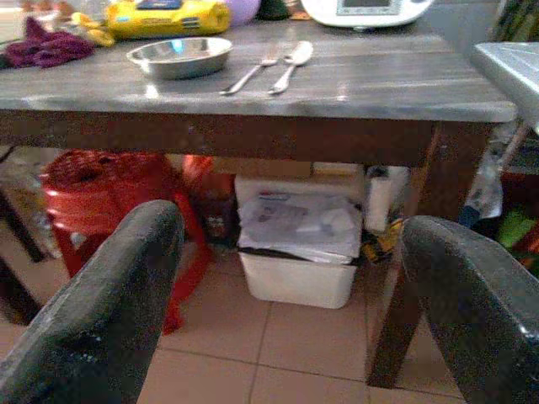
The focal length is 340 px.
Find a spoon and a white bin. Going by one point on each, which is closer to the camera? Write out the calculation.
Spoon: at (301, 54), depth ~ 51.2 cm
White bin: at (275, 279), depth ~ 96.3 cm
Comparison: 51.2 < 96.3
Closer to the camera: spoon
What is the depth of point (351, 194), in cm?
96.1
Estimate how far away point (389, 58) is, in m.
0.52
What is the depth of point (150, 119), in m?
0.44
